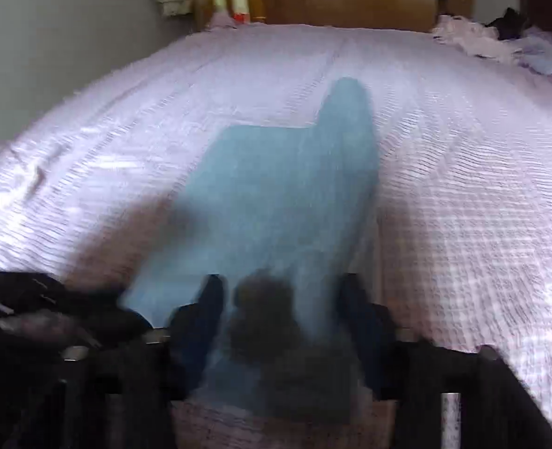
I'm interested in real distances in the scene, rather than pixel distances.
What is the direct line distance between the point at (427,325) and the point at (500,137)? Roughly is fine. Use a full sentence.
The vector from the point at (427,325) to the point at (500,137) has a length of 33 cm.
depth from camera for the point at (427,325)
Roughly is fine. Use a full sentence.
The camera is separated from the point at (427,325) by 16 cm.
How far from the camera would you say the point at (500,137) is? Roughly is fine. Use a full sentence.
As far as I can tell, the point at (500,137) is 31 cm from the camera.
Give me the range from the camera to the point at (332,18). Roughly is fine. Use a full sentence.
The camera is separated from the point at (332,18) by 246 cm.
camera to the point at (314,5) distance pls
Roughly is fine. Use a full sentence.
Seen from the camera, the point at (314,5) lies at a depth of 243 cm.
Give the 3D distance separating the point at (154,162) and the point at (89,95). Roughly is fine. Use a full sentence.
As the crow flies, the point at (154,162) to the point at (89,95) is 58 cm.
